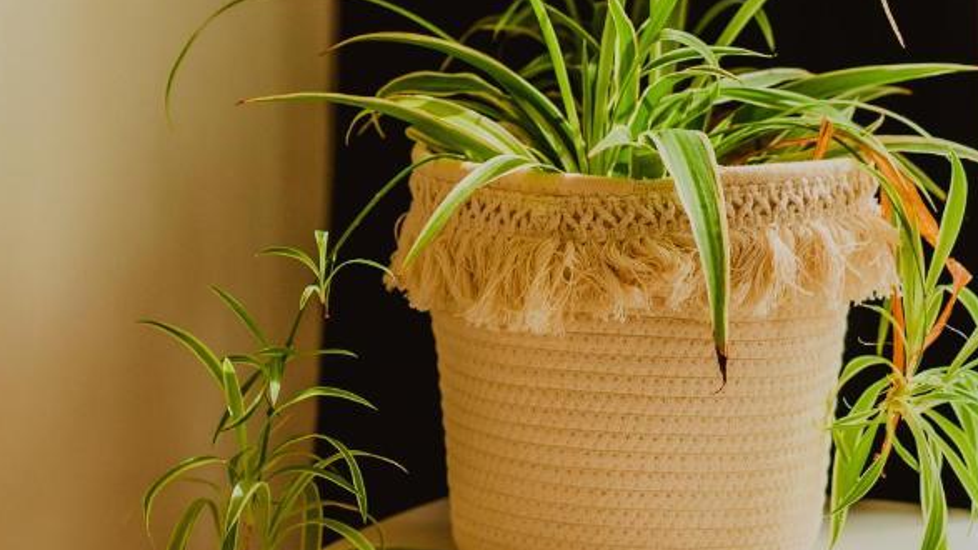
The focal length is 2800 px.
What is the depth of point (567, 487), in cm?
123.4
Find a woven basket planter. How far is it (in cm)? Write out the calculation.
Location: (638, 370)
Endpoints: (449, 460), (893, 250)
Span in pixels = sqrt((893 - 449)**2 + (460 - 250)**2) = 491 px
Real span ~ 21.5 cm
Depth = focal length * real span / span in pixels = 2800 * 21.5 / 491 = 122.6 cm
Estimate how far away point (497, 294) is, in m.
1.208
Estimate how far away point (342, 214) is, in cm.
152.6
